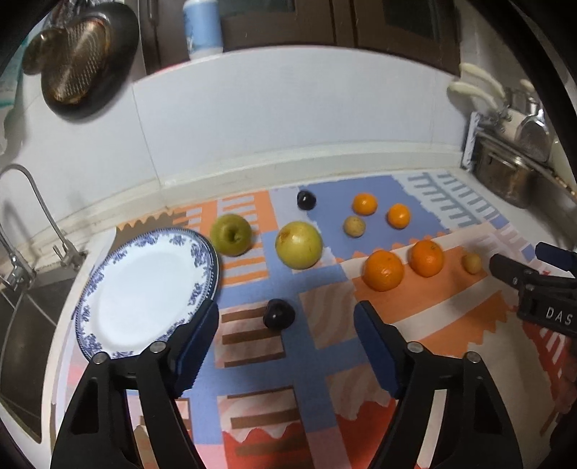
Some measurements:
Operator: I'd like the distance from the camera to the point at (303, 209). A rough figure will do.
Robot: 31cm
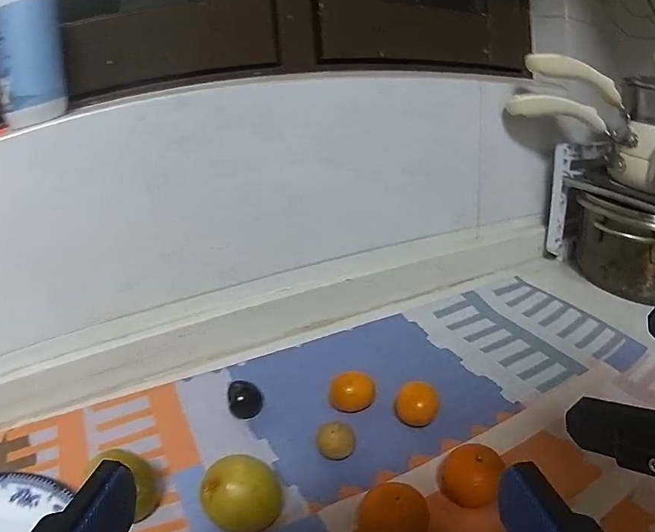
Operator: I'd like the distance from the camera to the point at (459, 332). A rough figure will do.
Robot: 45cm
